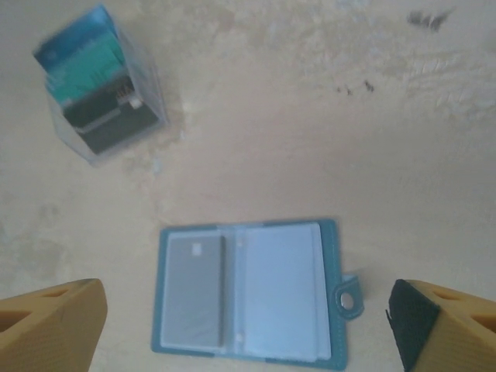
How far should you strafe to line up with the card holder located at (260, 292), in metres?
Best guess: 0.009 meters right.
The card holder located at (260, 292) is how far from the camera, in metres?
It's 0.236 meters away.
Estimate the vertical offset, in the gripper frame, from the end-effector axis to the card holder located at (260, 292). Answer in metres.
Shift 0.109 meters down.
